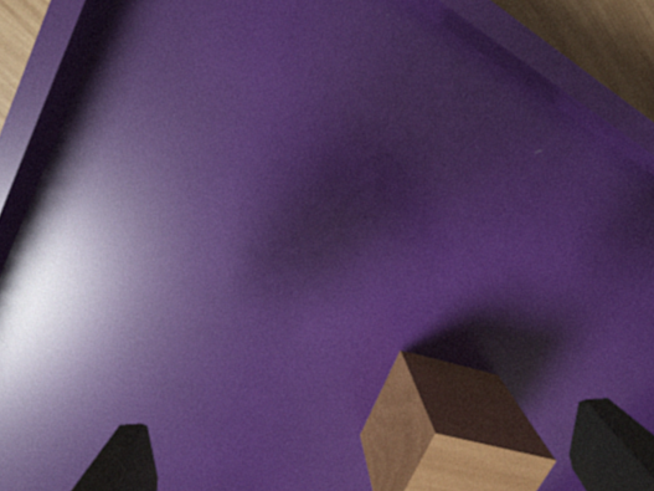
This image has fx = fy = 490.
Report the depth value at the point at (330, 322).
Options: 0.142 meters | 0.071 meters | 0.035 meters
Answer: 0.142 meters
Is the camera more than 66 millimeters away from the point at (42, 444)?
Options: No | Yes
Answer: Yes
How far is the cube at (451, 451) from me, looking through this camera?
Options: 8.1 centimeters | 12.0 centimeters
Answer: 12.0 centimeters
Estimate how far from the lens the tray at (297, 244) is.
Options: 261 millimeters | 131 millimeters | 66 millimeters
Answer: 131 millimeters
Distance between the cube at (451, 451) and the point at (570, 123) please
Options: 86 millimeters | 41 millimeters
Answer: 86 millimeters
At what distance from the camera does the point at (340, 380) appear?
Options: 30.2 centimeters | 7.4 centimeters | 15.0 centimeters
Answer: 15.0 centimeters
